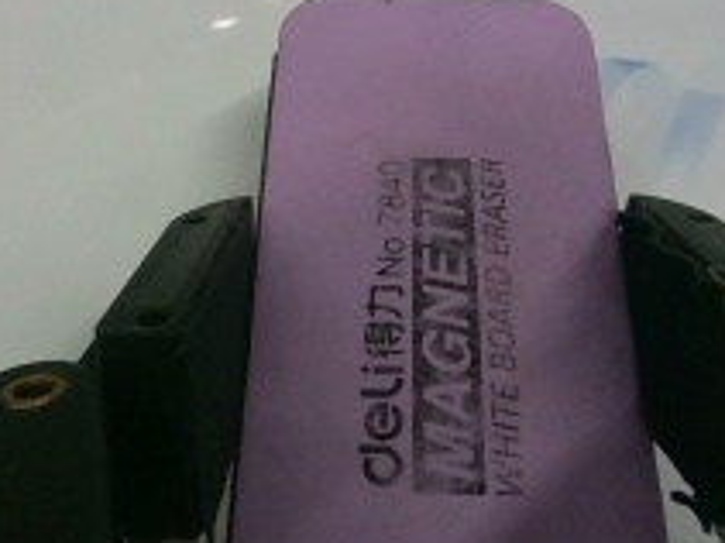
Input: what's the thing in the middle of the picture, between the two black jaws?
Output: a whiteboard eraser
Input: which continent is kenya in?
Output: kenya is in africa.
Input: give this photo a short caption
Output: purple deli magnetic eraser between black gripper jaws
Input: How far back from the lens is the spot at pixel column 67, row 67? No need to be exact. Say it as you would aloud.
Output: One hundred forty-nine millimetres
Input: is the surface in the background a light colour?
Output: yes, it's whitish
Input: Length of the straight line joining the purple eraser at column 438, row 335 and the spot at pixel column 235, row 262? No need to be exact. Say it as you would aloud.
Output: Twenty-four millimetres
